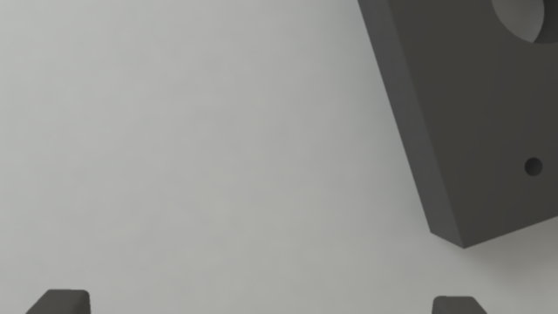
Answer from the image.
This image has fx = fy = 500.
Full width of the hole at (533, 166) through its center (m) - 0.008 meters
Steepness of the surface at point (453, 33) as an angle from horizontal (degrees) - 0 deg
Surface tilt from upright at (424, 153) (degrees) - 0 deg
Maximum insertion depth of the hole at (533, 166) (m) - 0.009 meters
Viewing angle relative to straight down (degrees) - 4 deg
